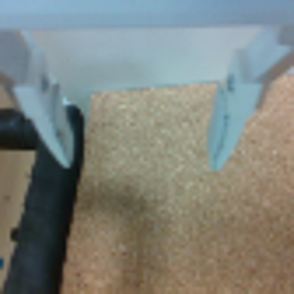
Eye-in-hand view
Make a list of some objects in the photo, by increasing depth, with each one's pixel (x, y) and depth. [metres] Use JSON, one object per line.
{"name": "black foam tube", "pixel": [36, 264], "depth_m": 0.196}
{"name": "black foam tube", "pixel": [15, 131], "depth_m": 0.254}
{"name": "cork board", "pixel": [152, 215], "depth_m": 0.370}

